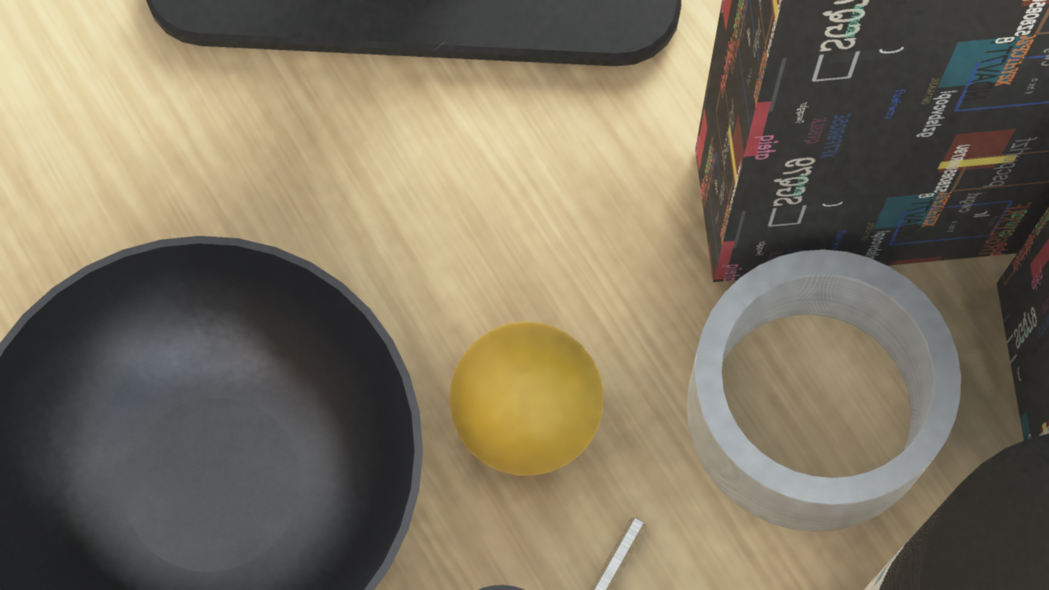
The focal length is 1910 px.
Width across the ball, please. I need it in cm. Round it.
6 centimeters.
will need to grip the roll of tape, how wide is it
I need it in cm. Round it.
9 centimeters.
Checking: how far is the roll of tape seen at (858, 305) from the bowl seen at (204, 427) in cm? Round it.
25 centimeters.
